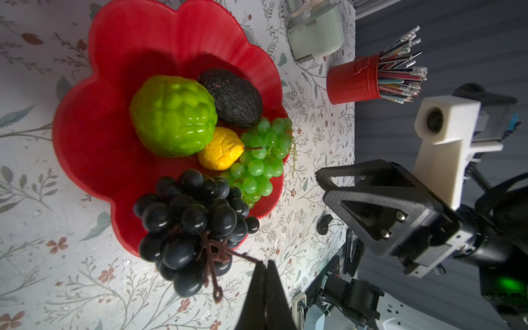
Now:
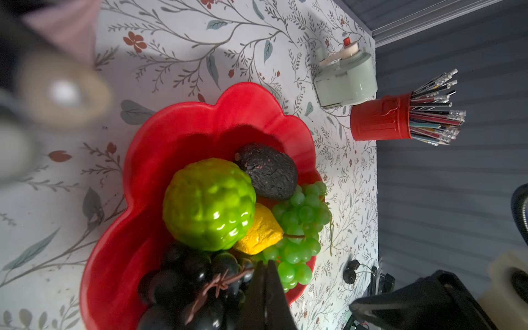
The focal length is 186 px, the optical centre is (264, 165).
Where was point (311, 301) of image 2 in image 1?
[284, 242]
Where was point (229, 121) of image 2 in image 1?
[196, 45]
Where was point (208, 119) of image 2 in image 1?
[171, 26]
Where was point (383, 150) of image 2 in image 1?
[361, 121]
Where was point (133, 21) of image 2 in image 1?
out of view
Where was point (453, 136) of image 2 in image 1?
[415, 92]
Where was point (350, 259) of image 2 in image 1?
[324, 214]
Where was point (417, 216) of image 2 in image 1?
hidden
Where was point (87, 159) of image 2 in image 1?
[59, 48]
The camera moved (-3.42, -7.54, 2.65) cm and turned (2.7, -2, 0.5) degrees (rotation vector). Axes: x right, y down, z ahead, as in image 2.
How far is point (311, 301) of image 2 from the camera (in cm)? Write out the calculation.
In image 1: (284, 242)
Lens distortion: small, but non-square pixels can throw off triangulation
Depth ≈ 35.5 cm
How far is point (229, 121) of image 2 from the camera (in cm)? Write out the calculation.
In image 1: (196, 45)
Lens distortion: small, but non-square pixels can throw off triangulation
Depth ≈ 18.8 cm
